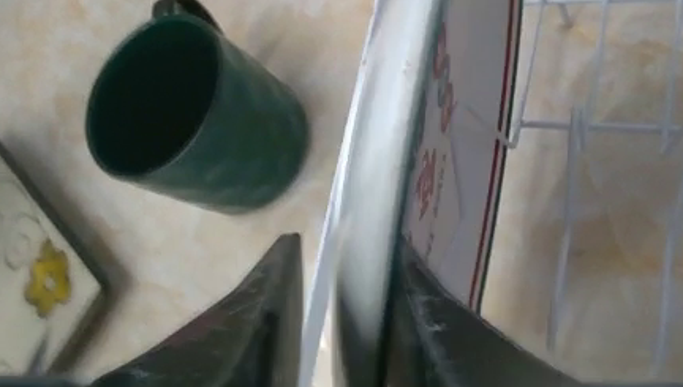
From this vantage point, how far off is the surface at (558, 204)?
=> It's about 30.6 centimeters away.
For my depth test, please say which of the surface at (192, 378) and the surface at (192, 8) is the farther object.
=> Looks like the surface at (192, 8).
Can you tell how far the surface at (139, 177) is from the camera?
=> Approximately 32.2 centimeters.
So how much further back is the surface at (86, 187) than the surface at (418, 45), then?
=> The surface at (86, 187) is 35.0 centimeters farther back.
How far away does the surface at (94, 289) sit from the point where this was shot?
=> The camera is 41.0 centimeters from the surface at (94, 289).
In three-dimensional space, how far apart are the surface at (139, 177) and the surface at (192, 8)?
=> I'd say 11.4 centimeters.
